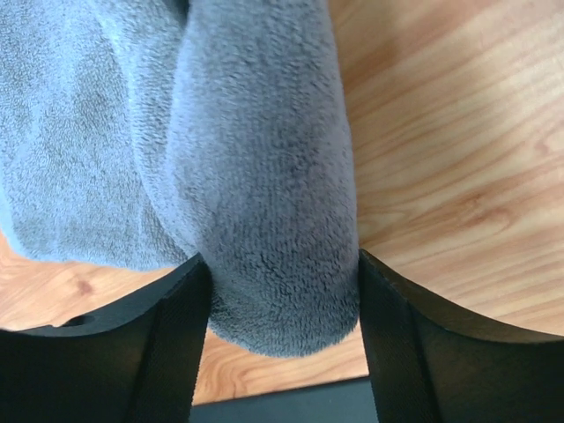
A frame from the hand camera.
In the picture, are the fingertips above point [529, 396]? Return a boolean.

true

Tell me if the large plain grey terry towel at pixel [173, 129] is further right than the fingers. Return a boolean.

false

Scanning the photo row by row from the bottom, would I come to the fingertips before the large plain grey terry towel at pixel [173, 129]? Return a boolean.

true

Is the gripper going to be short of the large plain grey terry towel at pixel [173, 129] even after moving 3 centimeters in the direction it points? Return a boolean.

false

